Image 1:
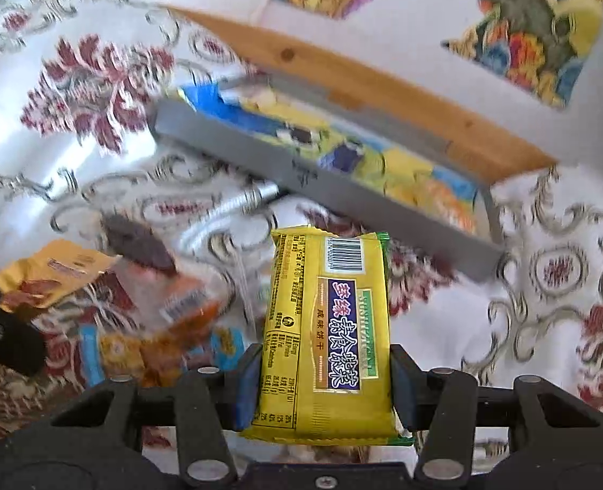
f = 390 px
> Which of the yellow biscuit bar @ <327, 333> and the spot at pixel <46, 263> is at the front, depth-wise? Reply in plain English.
For the yellow biscuit bar @ <327, 333> versus the spot at pixel <46, 263>, closer to the camera is the yellow biscuit bar @ <327, 333>.
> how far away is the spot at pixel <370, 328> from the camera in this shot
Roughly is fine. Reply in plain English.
In this image, the depth of the spot at pixel <370, 328> is roughly 14 cm.
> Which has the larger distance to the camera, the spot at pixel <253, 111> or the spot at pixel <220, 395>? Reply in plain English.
Of the spot at pixel <253, 111> and the spot at pixel <220, 395>, the one with the larger depth is the spot at pixel <253, 111>.
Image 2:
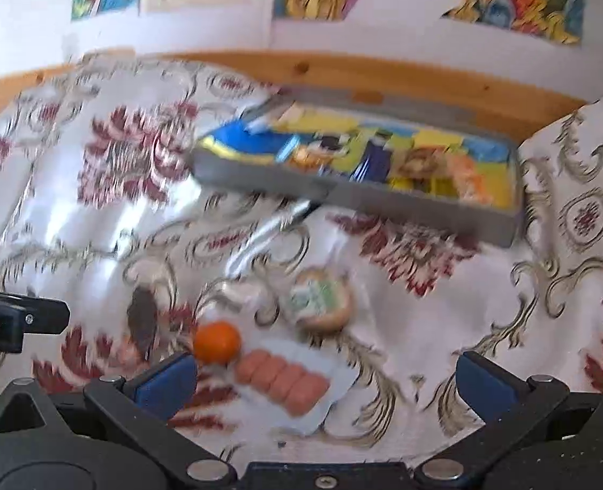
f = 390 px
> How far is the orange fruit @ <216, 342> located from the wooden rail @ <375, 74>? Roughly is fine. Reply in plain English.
The segment joining the orange fruit @ <216, 342> and the wooden rail @ <375, 74> has a length of 47 cm.
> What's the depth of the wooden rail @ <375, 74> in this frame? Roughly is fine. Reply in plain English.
From the lens, the wooden rail @ <375, 74> is about 56 cm away.
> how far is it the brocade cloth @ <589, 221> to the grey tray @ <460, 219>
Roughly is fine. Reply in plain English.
As the crow flies, the brocade cloth @ <589, 221> to the grey tray @ <460, 219> is 13 cm.
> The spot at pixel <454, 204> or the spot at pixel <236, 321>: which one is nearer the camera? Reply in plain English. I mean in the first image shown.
Of the spot at pixel <454, 204> and the spot at pixel <236, 321>, the one in front from the camera's view is the spot at pixel <236, 321>.
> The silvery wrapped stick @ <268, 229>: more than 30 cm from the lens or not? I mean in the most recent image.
Yes
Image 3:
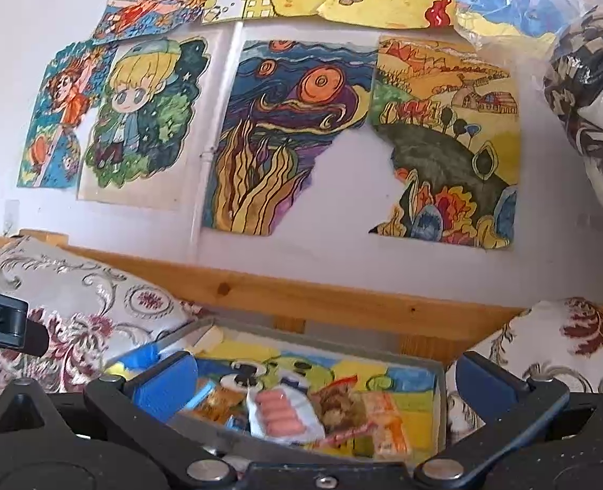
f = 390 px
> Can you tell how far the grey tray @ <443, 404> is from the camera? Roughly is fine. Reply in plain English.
The distance from the camera to the grey tray @ <443, 404> comes out to 39 cm.
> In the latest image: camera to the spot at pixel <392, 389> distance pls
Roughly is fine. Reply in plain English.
The distance between the lens and the spot at pixel <392, 389> is 48 cm.
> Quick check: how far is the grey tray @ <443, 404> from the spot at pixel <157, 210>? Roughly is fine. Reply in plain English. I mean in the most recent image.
Taking depth into account, the grey tray @ <443, 404> and the spot at pixel <157, 210> are 59 cm apart.
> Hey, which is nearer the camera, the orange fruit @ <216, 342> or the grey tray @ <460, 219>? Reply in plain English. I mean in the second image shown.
Comparing the orange fruit @ <216, 342> with the grey tray @ <460, 219>, the nearer to the camera is the orange fruit.
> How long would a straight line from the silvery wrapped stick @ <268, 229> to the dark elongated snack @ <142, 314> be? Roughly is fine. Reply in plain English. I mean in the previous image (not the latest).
Taking depth into account, the silvery wrapped stick @ <268, 229> and the dark elongated snack @ <142, 314> are 14 cm apart.
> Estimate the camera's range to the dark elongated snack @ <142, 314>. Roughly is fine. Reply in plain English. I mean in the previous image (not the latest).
The dark elongated snack @ <142, 314> sits 31 cm from the camera.
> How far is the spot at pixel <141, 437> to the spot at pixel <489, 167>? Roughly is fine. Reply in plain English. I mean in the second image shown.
The real-world distance between the spot at pixel <141, 437> and the spot at pixel <489, 167> is approximately 51 cm.
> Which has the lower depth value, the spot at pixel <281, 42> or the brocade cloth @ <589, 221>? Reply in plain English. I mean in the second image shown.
Comparing how far the spot at pixel <281, 42> and the brocade cloth @ <589, 221> are from the camera, the nearer is the brocade cloth @ <589, 221>.
